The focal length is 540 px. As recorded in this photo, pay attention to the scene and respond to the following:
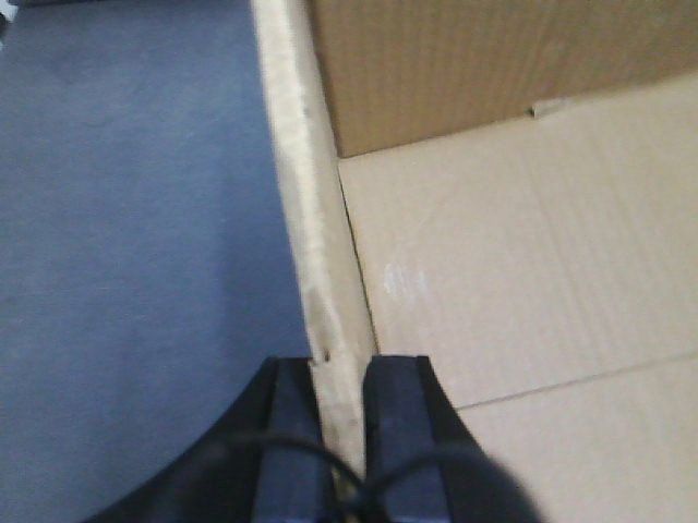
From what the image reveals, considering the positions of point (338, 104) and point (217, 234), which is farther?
point (217, 234)

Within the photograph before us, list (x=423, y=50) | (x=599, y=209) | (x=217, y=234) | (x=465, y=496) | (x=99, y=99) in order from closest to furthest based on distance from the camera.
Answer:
(x=465, y=496) → (x=423, y=50) → (x=599, y=209) → (x=217, y=234) → (x=99, y=99)

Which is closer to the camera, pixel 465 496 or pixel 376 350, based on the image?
pixel 465 496

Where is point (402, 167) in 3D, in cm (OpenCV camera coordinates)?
(4.0, -4.3, 32.4)

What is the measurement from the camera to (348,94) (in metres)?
0.274

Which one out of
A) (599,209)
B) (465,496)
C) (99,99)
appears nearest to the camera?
(465,496)

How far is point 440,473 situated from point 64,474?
0.486 meters

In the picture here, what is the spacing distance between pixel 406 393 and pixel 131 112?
683 mm

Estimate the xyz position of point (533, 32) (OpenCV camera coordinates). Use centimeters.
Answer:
(9.5, -10.0, 26.1)

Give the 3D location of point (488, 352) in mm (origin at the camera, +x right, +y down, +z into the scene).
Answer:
(78, 59, 280)

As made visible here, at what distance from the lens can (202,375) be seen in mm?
500

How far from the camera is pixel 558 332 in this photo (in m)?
0.283

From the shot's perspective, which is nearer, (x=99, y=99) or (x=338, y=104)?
(x=338, y=104)

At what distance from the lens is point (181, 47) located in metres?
0.746

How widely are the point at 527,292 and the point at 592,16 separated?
140mm

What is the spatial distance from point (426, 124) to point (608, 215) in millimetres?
113

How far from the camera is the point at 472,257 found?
0.981 feet

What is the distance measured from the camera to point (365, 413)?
0.093 metres

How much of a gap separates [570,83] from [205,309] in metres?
0.381

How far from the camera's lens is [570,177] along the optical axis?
1.023 ft

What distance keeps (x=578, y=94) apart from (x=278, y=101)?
263mm

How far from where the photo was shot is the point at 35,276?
562mm

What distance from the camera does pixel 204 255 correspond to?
0.563 meters
